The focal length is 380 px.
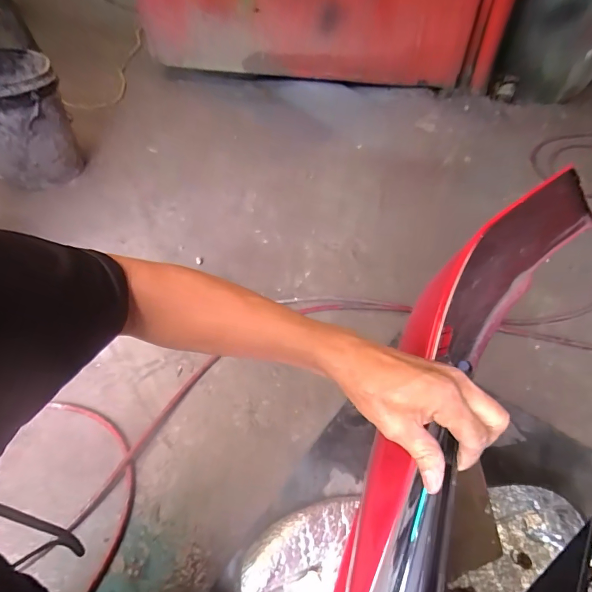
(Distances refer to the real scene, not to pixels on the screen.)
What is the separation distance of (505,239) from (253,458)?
0.601 m

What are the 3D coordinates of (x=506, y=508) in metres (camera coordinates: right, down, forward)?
(0.386, 0.391, 0.650)

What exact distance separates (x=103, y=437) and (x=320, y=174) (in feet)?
3.589

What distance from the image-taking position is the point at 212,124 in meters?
1.689

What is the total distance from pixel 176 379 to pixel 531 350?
0.844 meters

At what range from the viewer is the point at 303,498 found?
69.1 cm

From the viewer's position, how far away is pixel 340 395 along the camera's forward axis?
2.647 feet

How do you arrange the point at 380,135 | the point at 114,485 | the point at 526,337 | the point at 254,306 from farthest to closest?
the point at 380,135 > the point at 526,337 > the point at 114,485 > the point at 254,306

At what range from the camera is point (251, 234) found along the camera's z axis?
1.229 metres

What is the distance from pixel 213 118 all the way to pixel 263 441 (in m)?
1.421

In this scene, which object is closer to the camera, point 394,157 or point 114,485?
point 114,485

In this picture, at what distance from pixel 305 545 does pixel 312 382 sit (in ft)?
1.048

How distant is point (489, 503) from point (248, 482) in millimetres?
448

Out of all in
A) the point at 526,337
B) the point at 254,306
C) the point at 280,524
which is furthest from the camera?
the point at 526,337

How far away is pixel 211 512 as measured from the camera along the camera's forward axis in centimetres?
68.5

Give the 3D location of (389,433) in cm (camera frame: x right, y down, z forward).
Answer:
(7.6, 11.2, 29.8)

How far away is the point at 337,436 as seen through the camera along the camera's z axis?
761 mm

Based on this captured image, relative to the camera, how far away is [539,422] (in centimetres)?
77.0

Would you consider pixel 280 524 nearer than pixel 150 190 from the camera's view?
Yes

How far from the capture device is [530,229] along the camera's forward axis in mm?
555

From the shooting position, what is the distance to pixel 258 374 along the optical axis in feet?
2.904

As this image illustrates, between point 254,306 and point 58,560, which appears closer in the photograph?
point 254,306

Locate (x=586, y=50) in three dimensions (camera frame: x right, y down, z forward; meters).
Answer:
(1.104, -0.924, 1.443)
